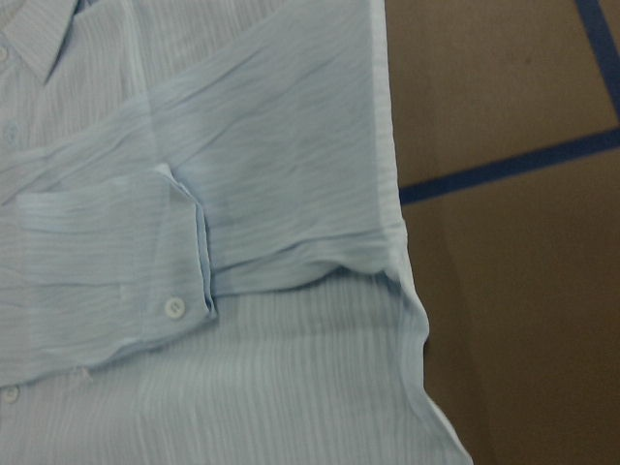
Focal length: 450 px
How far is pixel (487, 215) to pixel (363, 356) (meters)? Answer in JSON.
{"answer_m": 0.096}

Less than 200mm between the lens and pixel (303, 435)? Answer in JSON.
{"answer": false}

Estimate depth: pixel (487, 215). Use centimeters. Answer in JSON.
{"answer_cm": 22.4}

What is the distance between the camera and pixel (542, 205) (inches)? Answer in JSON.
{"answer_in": 8.6}

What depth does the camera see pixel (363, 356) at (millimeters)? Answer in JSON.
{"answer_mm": 235}

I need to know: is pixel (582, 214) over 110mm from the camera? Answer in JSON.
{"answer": true}

